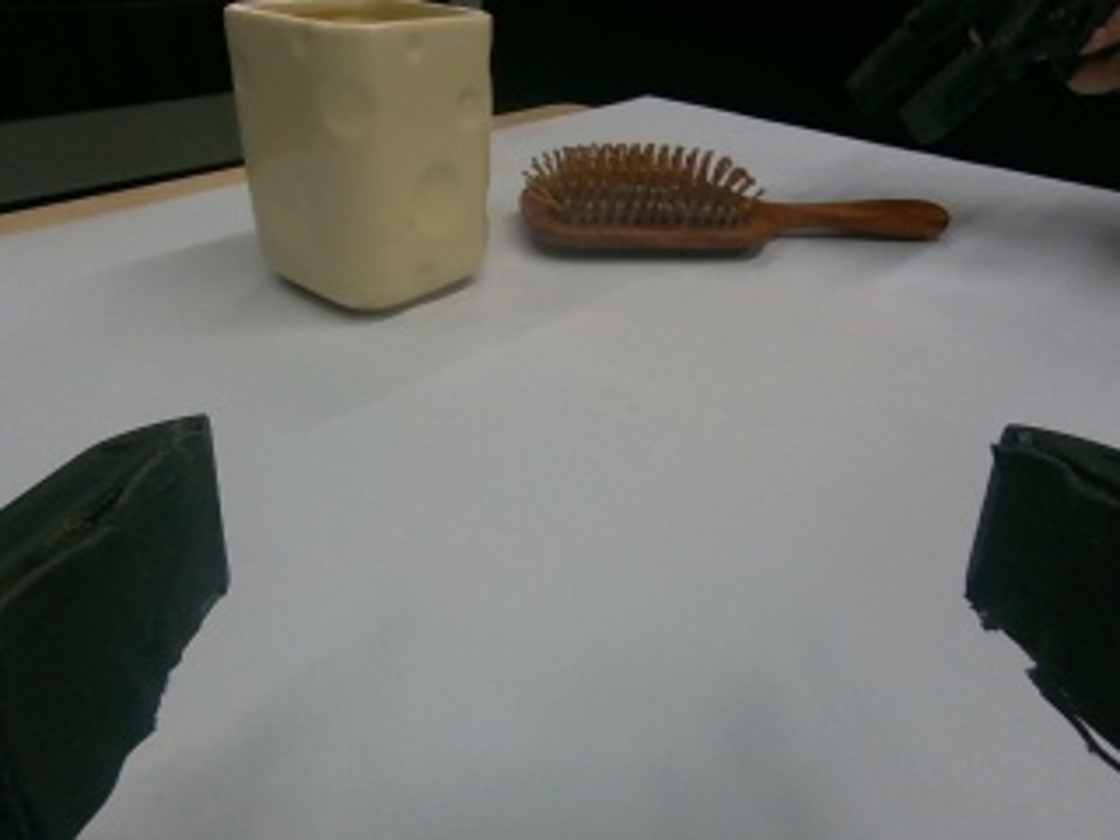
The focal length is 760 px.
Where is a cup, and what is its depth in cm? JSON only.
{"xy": [362, 89], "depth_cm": 26.6}
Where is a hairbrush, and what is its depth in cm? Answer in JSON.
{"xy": [614, 197], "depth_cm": 38.8}
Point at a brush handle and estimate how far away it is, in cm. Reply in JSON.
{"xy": [876, 218], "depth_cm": 41.7}
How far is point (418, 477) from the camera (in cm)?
23.4
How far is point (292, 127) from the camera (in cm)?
28.4
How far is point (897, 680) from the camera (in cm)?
17.9
